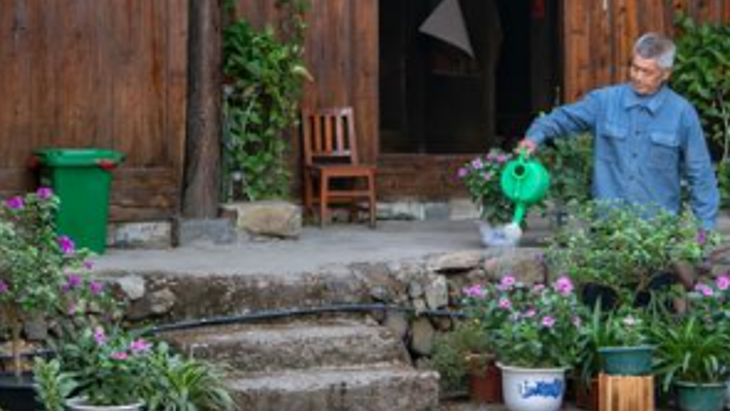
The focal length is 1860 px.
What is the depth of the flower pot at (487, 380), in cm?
1020.3
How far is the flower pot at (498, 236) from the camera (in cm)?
1147.7
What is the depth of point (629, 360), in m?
9.51
